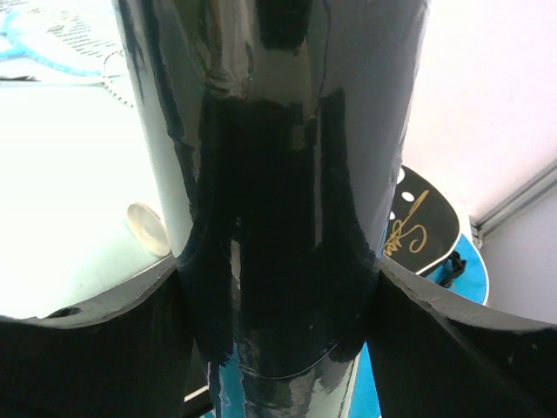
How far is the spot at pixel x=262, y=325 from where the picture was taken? 3.6 inches
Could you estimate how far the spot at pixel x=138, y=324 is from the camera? 2.6 inches
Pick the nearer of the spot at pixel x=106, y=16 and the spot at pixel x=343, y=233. the spot at pixel x=343, y=233
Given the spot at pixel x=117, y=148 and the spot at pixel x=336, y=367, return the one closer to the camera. the spot at pixel x=336, y=367
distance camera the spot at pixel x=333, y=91 2.6 inches
